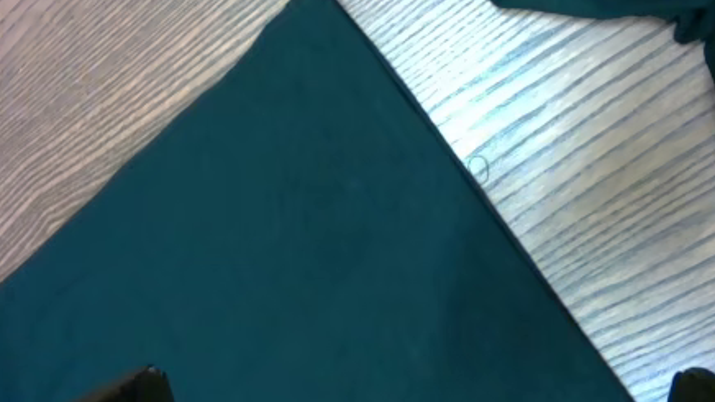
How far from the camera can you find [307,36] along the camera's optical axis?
0.293 meters

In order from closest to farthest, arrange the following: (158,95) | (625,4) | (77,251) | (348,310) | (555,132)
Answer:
(625,4) < (555,132) < (348,310) < (158,95) < (77,251)

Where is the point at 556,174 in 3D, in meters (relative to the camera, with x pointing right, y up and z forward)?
(0.102, 0.013, 0.262)

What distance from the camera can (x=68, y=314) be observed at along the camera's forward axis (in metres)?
0.375

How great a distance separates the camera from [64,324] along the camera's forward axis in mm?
377

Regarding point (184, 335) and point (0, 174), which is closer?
point (184, 335)

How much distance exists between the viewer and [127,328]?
14.17 inches

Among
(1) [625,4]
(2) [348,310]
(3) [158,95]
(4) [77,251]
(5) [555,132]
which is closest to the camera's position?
(1) [625,4]

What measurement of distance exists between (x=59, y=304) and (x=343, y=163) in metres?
0.224

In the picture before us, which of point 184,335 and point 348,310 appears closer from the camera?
point 348,310

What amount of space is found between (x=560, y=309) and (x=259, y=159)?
18.5 cm

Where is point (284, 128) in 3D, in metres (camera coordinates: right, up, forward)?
(-0.040, 0.040, 0.305)

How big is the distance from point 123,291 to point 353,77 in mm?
203

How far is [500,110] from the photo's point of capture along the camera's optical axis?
0.267m

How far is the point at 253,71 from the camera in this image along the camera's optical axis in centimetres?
30.6

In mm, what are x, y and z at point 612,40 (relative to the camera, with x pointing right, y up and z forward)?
(124, 78, 245)

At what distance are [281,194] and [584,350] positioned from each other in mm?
186

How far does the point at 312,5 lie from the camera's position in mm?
289

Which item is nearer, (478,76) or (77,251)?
(478,76)

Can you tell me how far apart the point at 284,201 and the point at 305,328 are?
2.99 inches

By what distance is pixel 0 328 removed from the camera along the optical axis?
0.396 metres

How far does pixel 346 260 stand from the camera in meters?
0.303

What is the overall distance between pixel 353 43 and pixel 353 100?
0.030 meters
